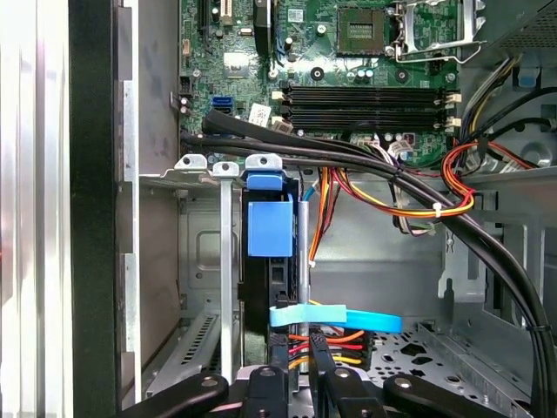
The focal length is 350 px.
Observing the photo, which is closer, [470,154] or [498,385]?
[498,385]

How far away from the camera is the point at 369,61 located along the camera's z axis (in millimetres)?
301

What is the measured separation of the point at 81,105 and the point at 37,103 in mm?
227

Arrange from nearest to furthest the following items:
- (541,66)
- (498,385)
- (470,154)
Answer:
(498,385), (470,154), (541,66)

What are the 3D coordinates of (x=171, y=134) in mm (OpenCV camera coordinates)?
(-88, -64, 281)

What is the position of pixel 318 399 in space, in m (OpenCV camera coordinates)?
(0.014, 0.063, 0.116)

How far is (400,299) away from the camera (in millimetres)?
325

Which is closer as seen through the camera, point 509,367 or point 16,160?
point 509,367

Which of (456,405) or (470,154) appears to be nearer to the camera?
(456,405)

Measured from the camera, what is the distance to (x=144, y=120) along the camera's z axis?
0.731 feet

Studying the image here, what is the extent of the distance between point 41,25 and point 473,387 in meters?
0.46

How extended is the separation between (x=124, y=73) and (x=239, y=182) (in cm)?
7.1

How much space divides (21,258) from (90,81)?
0.26m

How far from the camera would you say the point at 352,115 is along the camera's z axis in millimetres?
296

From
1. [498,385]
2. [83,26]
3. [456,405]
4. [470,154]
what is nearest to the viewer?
[456,405]

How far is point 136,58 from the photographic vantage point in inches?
5.95

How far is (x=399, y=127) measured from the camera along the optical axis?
0.974ft

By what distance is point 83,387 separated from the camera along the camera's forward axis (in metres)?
0.15

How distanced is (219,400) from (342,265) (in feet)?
0.78

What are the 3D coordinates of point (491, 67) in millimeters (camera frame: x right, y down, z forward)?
(194, -133, 311)

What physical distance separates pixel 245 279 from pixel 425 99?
233mm

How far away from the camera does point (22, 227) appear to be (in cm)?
31.7

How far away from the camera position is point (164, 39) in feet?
0.86
